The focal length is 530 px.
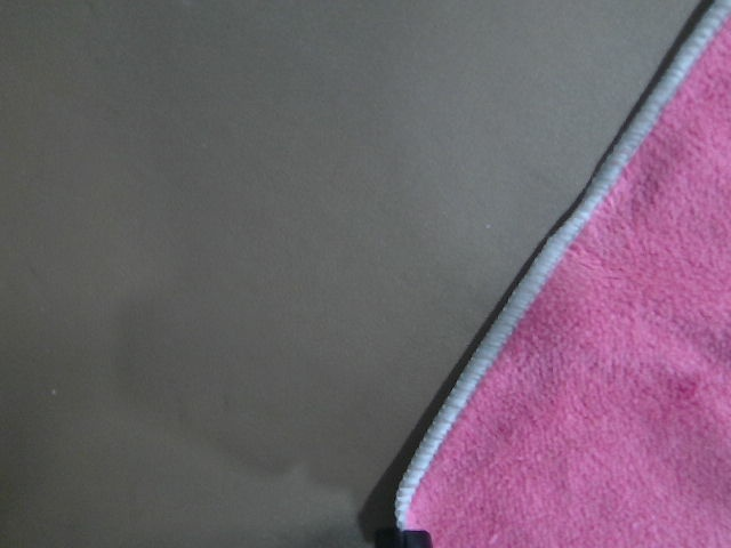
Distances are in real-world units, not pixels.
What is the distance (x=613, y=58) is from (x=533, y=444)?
12.2 cm

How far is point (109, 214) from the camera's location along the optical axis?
0.162 meters

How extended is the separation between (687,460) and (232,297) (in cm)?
15.0

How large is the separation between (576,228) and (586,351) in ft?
0.123

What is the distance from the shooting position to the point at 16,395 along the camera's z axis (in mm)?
163

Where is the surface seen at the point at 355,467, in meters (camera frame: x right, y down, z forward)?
(-0.003, 0.060, 0.167)

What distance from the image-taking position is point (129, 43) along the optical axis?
6.34 inches

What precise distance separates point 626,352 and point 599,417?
0.022m

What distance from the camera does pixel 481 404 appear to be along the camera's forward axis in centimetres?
16.2

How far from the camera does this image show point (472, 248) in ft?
0.543

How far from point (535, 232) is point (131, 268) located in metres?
0.125

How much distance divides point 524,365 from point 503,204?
0.050 m

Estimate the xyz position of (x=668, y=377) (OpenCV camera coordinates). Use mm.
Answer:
(93, 31, 163)

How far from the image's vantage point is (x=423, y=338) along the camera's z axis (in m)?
0.166

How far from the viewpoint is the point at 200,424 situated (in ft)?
0.542

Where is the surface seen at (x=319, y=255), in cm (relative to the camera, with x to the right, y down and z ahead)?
(-1.4, -0.7, 16.4)

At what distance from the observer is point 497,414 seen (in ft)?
0.536

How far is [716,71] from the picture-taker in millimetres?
164
